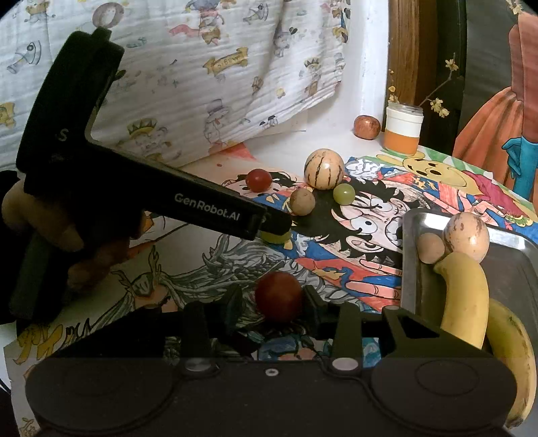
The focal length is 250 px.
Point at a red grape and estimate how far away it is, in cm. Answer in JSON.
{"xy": [278, 295], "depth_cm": 13.1}
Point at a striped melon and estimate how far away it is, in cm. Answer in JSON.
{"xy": [465, 239], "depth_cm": 16.6}
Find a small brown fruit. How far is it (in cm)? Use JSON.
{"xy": [430, 248], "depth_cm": 19.0}
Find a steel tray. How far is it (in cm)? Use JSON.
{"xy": [408, 269], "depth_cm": 17.8}
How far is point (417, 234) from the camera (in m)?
0.23
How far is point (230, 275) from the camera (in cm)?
18.4
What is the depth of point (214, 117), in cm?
30.8
